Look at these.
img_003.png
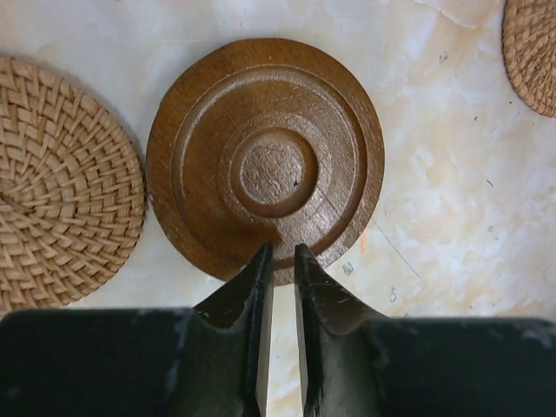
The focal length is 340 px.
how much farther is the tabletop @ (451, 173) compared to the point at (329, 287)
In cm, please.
10.0 cm
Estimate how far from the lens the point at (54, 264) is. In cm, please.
13.4 cm
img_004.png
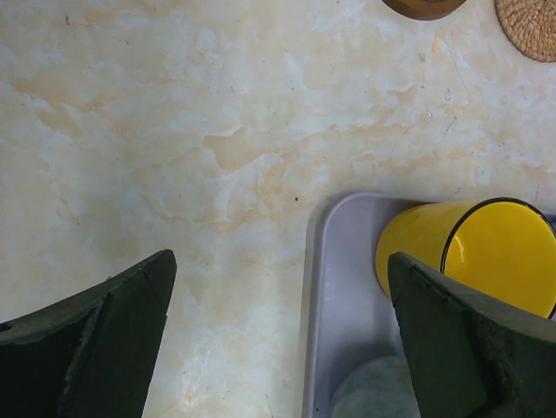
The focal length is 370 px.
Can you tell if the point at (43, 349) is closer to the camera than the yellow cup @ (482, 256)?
yes
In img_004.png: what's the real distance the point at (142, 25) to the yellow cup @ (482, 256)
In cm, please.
29.1 cm
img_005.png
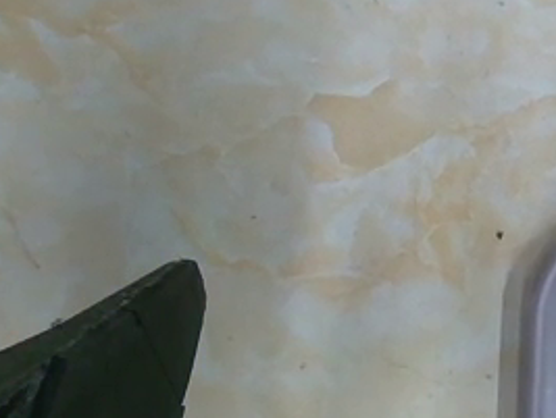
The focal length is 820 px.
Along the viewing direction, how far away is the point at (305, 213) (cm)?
27.1 cm
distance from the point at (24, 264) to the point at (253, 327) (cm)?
7.2 cm
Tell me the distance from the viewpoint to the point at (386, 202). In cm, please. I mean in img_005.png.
27.2 cm
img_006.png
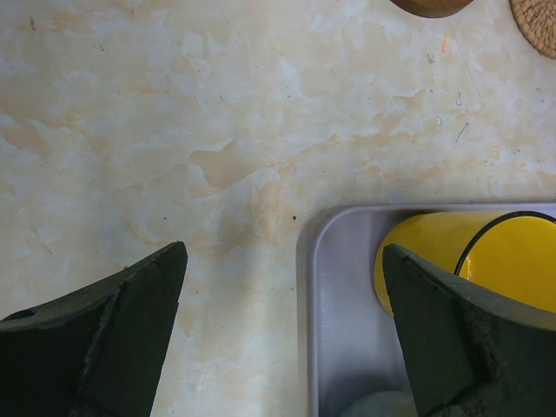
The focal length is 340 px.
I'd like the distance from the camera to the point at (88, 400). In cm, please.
7.8 cm
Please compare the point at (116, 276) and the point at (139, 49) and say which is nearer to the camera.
the point at (116, 276)
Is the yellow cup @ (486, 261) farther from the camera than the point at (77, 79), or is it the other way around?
the yellow cup @ (486, 261)
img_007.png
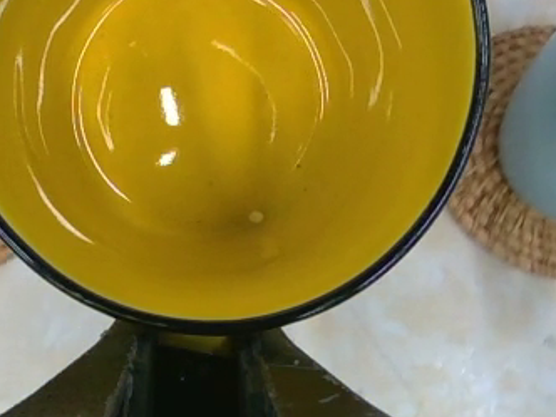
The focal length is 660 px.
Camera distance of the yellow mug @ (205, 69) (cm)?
13.6 cm
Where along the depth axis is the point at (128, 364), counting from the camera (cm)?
9.5 cm
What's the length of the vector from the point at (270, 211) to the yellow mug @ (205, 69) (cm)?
3.3 cm
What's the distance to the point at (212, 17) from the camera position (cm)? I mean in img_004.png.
26.1 cm
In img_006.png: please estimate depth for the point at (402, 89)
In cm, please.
24.9 cm
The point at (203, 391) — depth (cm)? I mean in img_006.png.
21.5 cm
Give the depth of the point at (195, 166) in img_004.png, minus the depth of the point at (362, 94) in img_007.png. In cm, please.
12.3 cm
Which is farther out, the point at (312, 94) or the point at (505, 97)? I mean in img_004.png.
the point at (505, 97)
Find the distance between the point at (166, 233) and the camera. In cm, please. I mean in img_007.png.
13.8 cm
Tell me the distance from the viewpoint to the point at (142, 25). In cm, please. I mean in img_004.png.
25.0 cm
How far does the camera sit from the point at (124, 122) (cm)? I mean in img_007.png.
13.5 cm
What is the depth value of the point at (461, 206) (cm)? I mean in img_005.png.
27.2 cm
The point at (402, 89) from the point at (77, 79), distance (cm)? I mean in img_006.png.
21.6 cm
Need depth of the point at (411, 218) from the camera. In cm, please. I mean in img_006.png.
24.0 cm
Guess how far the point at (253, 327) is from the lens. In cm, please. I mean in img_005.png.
26.8 cm
